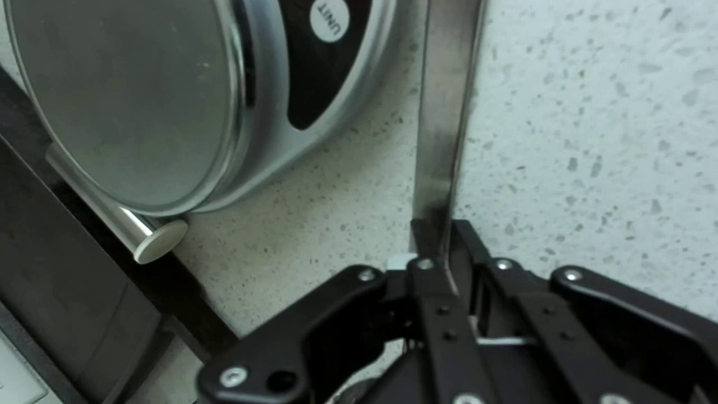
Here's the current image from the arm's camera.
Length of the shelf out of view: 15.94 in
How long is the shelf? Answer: The shelf is 15.94 in long.
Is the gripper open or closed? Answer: Closed on a metal object
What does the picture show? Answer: A black gripper holds a flat metal object above a speckled counter, beside a silver scale.
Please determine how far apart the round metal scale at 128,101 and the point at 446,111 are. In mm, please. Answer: Straight line: 131 millimeters.
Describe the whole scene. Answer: A black robotic gripper reaches over a pale speckled countertop, with a flat strip of metal between its fingers. To the left is a silver scale with a round metal plate and a button labelled UNIT. A dark appliance-like object with a shiny cylindrical bar sits at the left edge.
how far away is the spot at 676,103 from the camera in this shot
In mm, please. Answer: Looks like 125 millimeters.
